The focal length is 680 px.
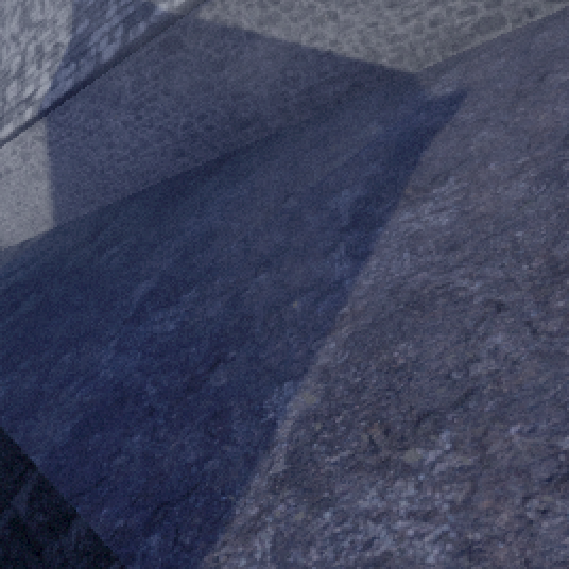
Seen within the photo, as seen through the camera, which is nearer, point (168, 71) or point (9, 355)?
point (9, 355)

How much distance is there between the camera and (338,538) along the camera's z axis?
4.28 meters

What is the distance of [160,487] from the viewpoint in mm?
5620

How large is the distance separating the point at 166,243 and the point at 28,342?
2.83m

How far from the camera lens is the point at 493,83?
847cm

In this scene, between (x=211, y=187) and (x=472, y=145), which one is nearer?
(x=472, y=145)

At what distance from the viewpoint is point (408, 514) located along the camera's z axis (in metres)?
4.16

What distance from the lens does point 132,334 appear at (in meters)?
8.56

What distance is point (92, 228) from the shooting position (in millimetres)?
15284

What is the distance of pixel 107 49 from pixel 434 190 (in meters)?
8.59

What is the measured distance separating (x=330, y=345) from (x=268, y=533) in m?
1.77

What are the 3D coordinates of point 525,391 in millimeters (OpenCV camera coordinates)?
(1336, 577, 4423)

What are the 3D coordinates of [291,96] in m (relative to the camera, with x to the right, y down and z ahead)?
(0.09, -3.34, 11.88)

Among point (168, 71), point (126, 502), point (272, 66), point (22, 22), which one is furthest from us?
point (22, 22)

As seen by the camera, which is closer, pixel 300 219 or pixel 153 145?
pixel 300 219

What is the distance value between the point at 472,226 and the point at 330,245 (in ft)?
5.47

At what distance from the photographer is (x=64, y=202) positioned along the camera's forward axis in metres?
17.3

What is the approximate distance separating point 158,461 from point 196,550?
124cm

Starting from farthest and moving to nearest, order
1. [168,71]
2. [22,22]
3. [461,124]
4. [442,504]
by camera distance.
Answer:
[22,22]
[168,71]
[461,124]
[442,504]

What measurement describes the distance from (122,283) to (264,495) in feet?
20.6

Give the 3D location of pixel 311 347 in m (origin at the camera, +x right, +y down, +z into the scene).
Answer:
(0.17, 0.49, 6.06)

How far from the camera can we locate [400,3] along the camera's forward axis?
9.94 m

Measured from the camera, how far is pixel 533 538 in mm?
3684
